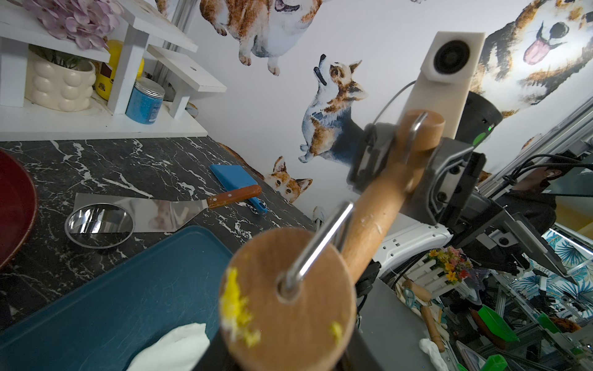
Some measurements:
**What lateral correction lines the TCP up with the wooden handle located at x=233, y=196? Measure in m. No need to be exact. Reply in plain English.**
Maybe 0.14 m left.

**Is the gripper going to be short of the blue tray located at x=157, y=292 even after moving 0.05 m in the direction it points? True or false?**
true

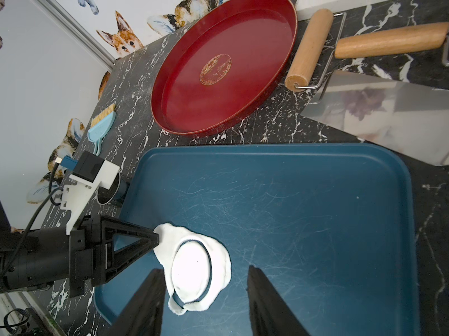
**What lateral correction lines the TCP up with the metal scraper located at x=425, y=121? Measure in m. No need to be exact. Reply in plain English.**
Maybe 0.21 m right.

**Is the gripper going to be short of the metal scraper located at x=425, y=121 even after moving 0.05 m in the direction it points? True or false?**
true

